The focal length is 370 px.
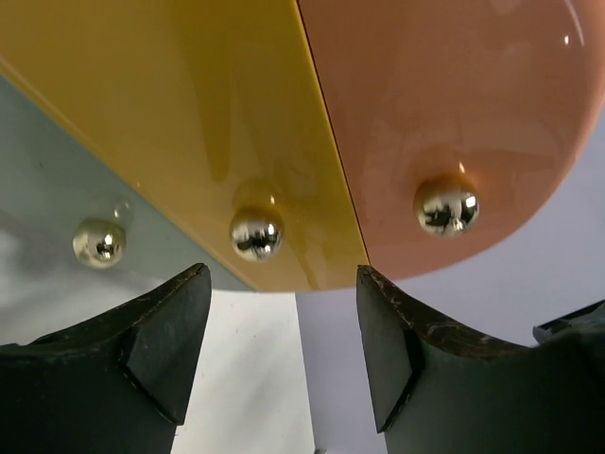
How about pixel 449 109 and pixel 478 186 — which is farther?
pixel 478 186

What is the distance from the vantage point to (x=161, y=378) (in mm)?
96

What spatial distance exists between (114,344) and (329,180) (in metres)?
0.09

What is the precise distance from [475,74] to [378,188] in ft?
0.17

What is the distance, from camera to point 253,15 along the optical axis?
8.2 centimetres

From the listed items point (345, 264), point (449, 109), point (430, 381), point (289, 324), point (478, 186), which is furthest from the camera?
point (289, 324)

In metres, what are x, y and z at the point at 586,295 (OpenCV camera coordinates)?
(0.467, 0.104, 0.589)

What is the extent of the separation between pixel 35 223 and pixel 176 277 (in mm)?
92

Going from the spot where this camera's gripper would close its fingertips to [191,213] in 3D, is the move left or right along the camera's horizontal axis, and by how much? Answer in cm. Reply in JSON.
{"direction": "left", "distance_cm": 3.8}

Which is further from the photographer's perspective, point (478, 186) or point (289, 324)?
point (289, 324)

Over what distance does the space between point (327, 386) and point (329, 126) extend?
2.324ft

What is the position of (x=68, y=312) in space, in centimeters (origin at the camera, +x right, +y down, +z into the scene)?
(-13.4, 4.8, 21.6)

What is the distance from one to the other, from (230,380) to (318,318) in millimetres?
337

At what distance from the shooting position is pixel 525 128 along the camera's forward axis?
0.11 metres

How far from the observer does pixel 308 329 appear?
725mm

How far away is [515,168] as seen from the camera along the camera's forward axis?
0.419 feet

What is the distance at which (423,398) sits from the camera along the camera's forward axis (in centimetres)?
6.9

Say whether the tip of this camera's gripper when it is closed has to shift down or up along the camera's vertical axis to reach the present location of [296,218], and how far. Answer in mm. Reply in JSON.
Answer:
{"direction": "up", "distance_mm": 22}

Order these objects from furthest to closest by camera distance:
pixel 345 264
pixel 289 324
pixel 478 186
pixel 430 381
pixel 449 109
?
1. pixel 289 324
2. pixel 345 264
3. pixel 478 186
4. pixel 449 109
5. pixel 430 381

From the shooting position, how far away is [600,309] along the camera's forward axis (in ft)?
0.93

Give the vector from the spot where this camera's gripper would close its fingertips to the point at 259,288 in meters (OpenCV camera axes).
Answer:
(-0.018, 0.020, 0.092)

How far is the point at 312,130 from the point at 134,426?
90mm

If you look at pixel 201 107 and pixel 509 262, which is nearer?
pixel 201 107

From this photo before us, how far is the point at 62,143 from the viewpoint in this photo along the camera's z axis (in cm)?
12.0

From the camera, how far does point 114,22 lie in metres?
0.08

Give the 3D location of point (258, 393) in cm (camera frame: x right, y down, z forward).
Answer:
(-4.6, 20.6, 46.6)

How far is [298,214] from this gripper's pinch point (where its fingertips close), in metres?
0.03
